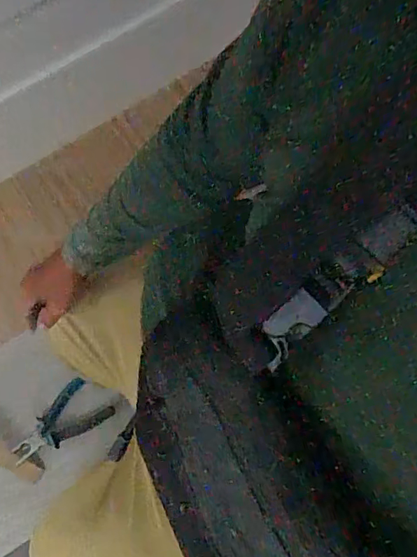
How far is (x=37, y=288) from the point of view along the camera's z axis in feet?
1.94

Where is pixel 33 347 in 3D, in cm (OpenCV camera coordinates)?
(-30.9, 12.2, 81.1)

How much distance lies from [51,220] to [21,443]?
16.33 inches

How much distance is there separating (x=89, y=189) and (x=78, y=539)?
638 millimetres

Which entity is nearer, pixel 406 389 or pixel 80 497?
pixel 406 389

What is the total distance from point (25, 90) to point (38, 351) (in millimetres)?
443

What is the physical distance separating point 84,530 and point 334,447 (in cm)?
38.0

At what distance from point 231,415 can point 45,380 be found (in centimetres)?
54.7

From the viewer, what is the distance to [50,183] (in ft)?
2.99

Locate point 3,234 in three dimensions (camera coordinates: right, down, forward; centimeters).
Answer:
(-38.3, -8.0, 86.4)

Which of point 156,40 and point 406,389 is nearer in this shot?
point 406,389

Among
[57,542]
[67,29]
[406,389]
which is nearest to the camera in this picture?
[406,389]

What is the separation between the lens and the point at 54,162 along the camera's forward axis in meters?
0.93

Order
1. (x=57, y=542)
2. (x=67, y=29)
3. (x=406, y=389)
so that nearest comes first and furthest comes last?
1. (x=406, y=389)
2. (x=57, y=542)
3. (x=67, y=29)

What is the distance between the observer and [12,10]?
2.113ft

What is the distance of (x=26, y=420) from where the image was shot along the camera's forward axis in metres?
0.76

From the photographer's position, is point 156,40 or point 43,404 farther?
point 156,40

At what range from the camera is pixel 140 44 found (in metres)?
0.88

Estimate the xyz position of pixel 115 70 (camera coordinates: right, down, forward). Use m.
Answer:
(-0.175, -0.371, 0.884)

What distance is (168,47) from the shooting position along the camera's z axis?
91.3 centimetres

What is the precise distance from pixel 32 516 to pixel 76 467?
0.336ft

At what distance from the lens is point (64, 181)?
0.93 m

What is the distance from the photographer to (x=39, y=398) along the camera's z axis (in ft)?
2.55
